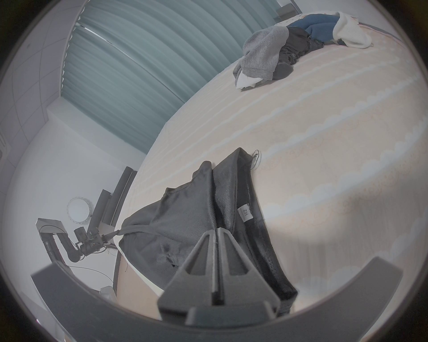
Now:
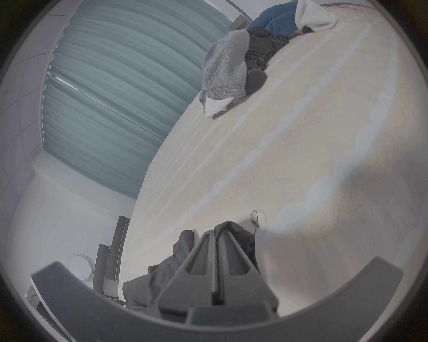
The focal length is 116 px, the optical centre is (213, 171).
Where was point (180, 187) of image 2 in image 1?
[204, 135]
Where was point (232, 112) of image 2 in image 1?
[258, 89]
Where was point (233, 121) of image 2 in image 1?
[257, 95]
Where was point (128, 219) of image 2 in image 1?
[135, 171]
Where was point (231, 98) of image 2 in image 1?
[260, 79]
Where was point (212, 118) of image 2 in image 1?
[241, 90]
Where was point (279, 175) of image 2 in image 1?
[276, 130]
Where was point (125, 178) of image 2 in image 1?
[139, 132]
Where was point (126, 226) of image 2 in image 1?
[131, 177]
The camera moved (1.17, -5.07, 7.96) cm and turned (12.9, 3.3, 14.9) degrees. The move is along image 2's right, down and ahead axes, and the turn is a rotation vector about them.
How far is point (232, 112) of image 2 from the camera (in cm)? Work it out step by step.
In image 1: (258, 89)
Lens distortion: too large to triangulate
Estimated depth: about 21.8 cm
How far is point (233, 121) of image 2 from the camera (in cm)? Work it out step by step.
In image 1: (257, 95)
Lens distortion: too large to triangulate
Estimated depth: about 20.0 cm
